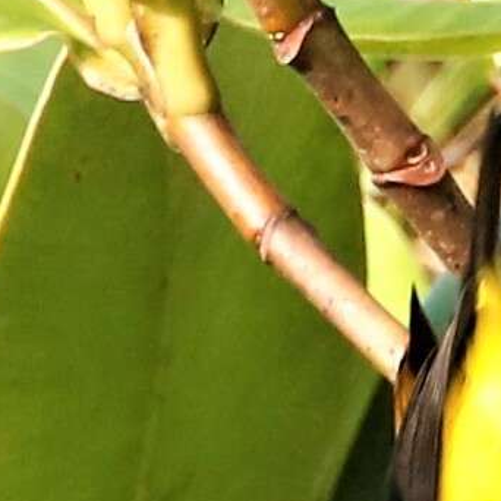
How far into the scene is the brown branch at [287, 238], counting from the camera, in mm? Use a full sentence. Along the camera's viewing axis, the brown branch at [287, 238] is 401 mm out.
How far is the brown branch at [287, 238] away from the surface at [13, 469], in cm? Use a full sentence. Measured point to point, the brown branch at [287, 238] and the surface at [13, 469] are 5.6 cm apart.
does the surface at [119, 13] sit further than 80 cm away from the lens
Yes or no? no
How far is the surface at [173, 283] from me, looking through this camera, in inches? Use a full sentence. The camera sees the surface at [173, 283] at a depth of 16.5 in.
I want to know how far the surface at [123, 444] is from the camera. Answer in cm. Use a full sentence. The estimated depth of the surface at [123, 444] from the camera is 41.5 cm.
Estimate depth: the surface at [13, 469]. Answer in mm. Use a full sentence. In camera coordinates, the surface at [13, 469] has a depth of 397 mm.
